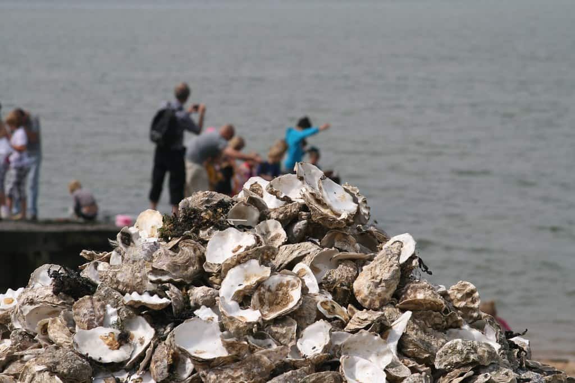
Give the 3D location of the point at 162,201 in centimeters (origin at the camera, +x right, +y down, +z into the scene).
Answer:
(-323, 25, 3978)

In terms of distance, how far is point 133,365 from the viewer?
7387 millimetres

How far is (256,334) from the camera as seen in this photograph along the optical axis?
7340mm

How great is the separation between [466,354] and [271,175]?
60.0ft

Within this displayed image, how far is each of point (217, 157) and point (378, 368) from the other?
55.8 feet

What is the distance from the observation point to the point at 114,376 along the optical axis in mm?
7348

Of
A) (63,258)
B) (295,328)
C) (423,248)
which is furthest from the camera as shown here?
(423,248)

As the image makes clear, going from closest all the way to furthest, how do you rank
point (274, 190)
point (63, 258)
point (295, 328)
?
point (295, 328) → point (274, 190) → point (63, 258)

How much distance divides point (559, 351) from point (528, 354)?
16.6 meters

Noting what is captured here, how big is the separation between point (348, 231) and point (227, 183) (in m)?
16.0

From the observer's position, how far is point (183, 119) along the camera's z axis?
23406 millimetres

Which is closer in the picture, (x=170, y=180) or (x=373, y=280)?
(x=373, y=280)

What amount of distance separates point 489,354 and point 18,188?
774 inches

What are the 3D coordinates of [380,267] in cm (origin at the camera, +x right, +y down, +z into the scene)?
(49, 39, 800)

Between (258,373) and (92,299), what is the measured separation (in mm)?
1158

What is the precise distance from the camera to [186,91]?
24.0 m

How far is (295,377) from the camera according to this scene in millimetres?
7020

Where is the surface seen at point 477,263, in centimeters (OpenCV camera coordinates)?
(422, 160, 3412)

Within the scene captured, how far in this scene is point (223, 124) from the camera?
56406mm

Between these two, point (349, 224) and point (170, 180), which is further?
point (170, 180)

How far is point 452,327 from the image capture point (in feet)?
26.7

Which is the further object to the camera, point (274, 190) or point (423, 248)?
point (423, 248)

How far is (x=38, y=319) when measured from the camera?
802 cm
